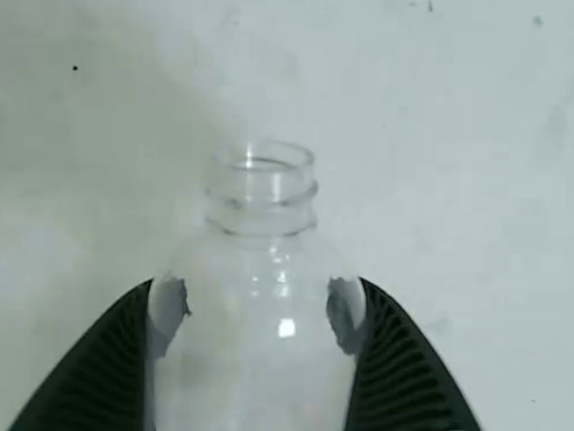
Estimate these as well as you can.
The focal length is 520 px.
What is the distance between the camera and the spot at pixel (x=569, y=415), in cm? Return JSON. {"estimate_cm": 21.5}
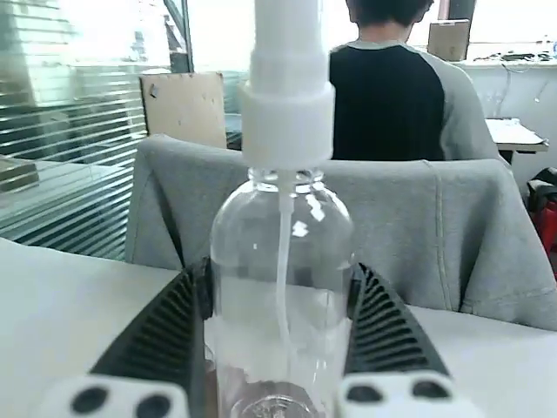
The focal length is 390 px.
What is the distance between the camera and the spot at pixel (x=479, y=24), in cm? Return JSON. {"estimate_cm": 225.9}
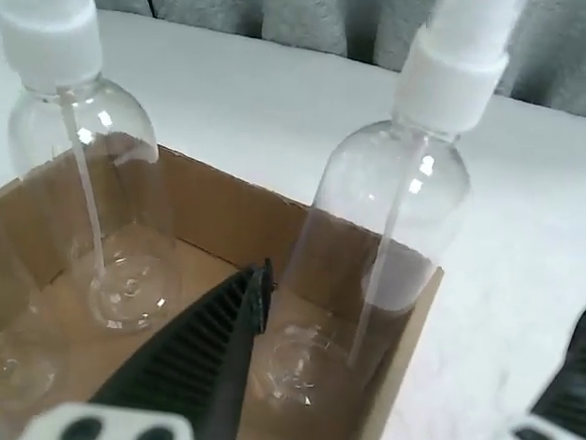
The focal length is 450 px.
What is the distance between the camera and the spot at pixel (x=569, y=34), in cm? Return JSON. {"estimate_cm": 31.2}
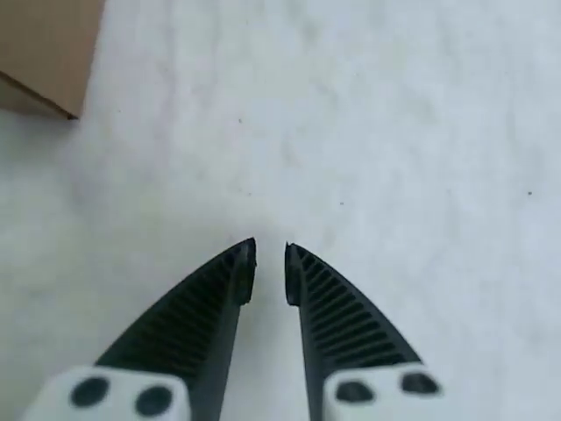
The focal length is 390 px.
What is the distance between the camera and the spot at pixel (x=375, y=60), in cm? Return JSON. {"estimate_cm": 16.4}
